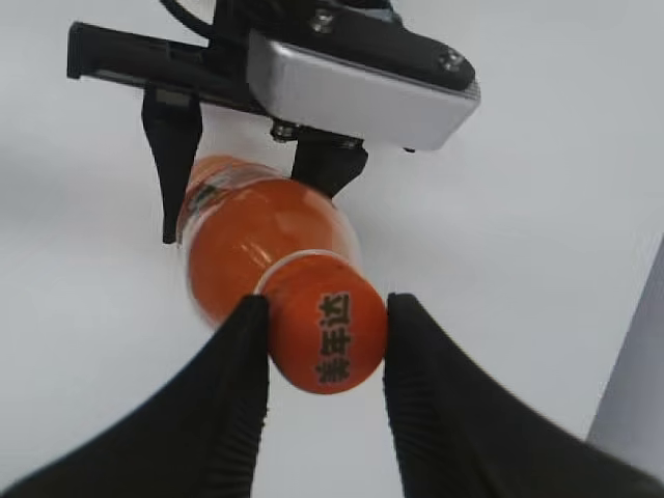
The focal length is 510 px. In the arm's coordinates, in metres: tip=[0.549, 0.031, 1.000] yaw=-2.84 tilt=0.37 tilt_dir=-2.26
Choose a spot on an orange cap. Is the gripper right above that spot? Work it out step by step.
Orange cap: at (327, 332)
Spot straight below the gripper: (329, 336)
Error right in the picture ≈ -0.003 m
Error up in the picture ≈ 0.006 m
Picture right, in the arm's axes = (cos(yaw), sin(yaw)) = (cos(-2.84), sin(-2.84)) = (-0.955, -0.297)
Picture up, in the arm's axes = (-sin(yaw), cos(yaw)) = (0.297, -0.955)
Move = error right × picture right + error up × picture up = -0.003 × (-0.955, -0.297) + 0.006 × (0.297, -0.955) = (0.005, -0.005) m
New position = tip + move = (0.549, 0.031) + (0.005, -0.005) = (0.554, 0.026) m
Distance to move = √(0.005² + (-0.005)²) = 0.007 m
Lined up (within 0.02 m)? 0.007 < 0.02, so yes
